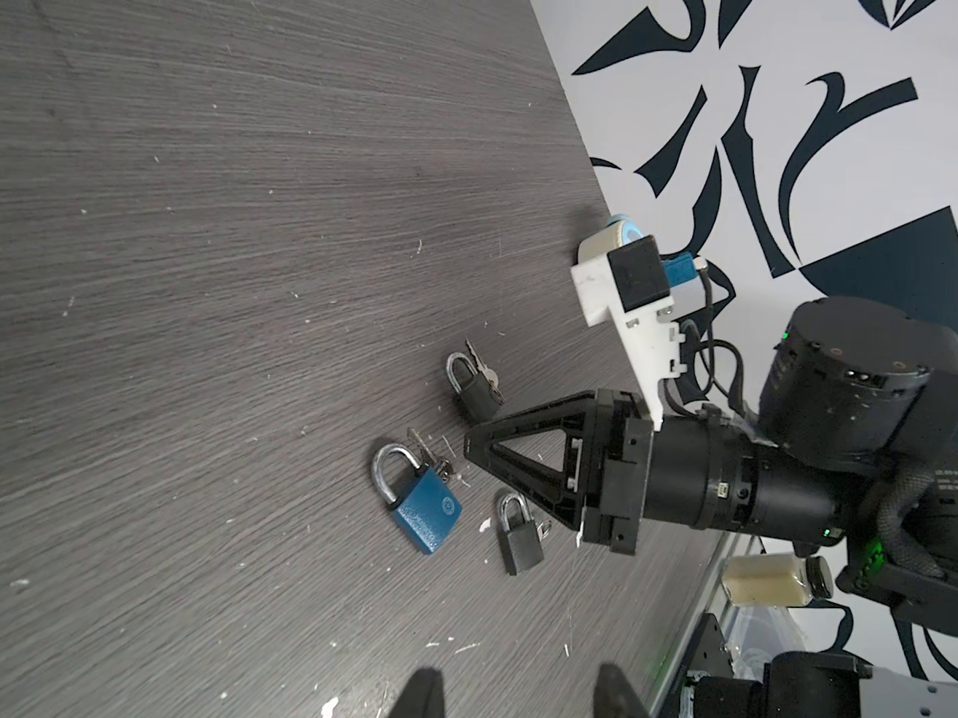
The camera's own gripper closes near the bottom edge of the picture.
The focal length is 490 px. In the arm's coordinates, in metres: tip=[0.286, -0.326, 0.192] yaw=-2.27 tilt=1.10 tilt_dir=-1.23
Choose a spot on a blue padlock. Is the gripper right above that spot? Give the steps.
Blue padlock: pixel (425, 514)
Spot straight below the gripper: (214, 671)
Gap right in the picture ≈ 0.092 m
Gap up in the picture ≈ 0.075 m
Picture right, in the arm's axes = (cos(yaw), sin(yaw)) = (cos(-2.27), sin(-2.27)) = (-0.644, -0.765)
Picture up, in the arm's axes = (-sin(yaw), cos(yaw)) = (0.765, -0.644)
Move = gap right × picture right + gap up × picture up = 0.092 × (-0.644, -0.765) + 0.075 × (0.765, -0.644) = (-0.002, -0.119) m
Target = tip + move = (0.286, -0.326) + (-0.002, -0.119) = (0.284, -0.445) m
Length of the move = √((-0.002)² + (-0.119)²) = 0.119 m
Lined up (within 0.02 m)? 0.119 ≥ 0.02, so no
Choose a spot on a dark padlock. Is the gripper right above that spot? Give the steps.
Dark padlock: pixel (478, 395)
Spot straight below the gripper: (214, 671)
Gap right in the picture ≈ 0.129 m
Gap up in the picture ≈ 0.159 m
Picture right, in the arm's axes = (cos(yaw), sin(yaw)) = (cos(-2.27), sin(-2.27)) = (-0.644, -0.765)
Picture up, in the arm's axes = (-sin(yaw), cos(yaw)) = (0.765, -0.644)
Move = gap right × picture right + gap up × picture up = 0.129 × (-0.644, -0.765) + 0.159 × (0.765, -0.644) = (0.039, -0.201) m
Target = tip + move = (0.286, -0.326) + (0.039, -0.201) = (0.325, -0.527) m
Length of the move = √(0.039² + (-0.201)²) = 0.205 m
Lined up (within 0.02 m)? 0.205 ≥ 0.02, so no
